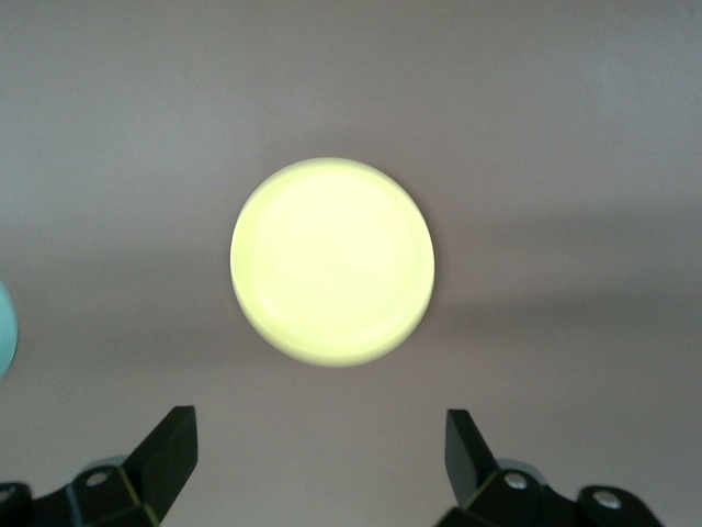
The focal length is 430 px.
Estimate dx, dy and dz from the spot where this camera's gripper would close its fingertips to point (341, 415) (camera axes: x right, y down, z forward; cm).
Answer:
(-0.1, 9.2, 26.5)

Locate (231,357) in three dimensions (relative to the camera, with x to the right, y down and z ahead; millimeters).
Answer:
(-124, 94, 431)

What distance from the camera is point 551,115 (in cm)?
35.3

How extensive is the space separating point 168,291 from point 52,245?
0.429 feet

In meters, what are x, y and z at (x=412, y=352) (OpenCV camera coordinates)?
(0.057, 0.084, 0.408)

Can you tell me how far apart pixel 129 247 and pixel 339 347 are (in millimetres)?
231

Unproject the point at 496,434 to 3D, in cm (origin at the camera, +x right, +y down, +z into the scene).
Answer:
(13.9, 16.5, 41.3)

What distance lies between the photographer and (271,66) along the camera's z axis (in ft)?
1.216

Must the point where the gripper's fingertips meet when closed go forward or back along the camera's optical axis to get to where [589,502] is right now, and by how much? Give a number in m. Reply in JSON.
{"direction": "back", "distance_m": 0.068}

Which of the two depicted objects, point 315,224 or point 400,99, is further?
point 315,224

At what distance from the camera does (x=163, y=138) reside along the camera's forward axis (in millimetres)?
394

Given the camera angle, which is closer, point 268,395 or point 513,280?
point 513,280

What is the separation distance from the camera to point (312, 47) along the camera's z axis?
364 millimetres

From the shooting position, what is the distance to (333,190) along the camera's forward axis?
381mm

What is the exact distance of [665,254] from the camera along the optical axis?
0.364 meters

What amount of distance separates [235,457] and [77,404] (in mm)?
186

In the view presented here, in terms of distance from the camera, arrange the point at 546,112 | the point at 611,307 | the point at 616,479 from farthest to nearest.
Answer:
the point at 616,479 → the point at 611,307 → the point at 546,112

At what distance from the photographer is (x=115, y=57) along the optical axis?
1.259 ft

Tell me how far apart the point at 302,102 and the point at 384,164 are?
0.091 metres

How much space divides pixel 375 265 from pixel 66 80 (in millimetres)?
336

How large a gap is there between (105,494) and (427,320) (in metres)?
0.327

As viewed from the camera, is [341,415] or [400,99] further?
[341,415]

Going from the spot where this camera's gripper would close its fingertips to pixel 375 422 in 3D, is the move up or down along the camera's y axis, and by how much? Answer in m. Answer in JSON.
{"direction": "down", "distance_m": 0.098}

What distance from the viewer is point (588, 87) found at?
1.134 feet

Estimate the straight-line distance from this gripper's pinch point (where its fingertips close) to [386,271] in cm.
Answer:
23.8

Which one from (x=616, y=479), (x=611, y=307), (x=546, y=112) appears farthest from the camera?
(x=616, y=479)

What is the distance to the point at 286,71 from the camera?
37.0cm
